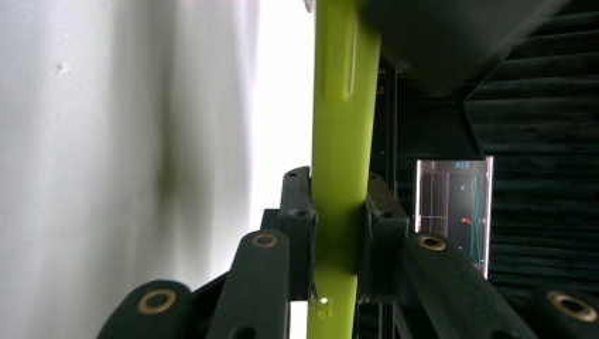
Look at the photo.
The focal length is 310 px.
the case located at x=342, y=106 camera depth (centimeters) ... 7.4
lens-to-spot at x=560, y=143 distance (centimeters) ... 184.2
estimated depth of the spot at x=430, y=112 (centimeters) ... 163.1
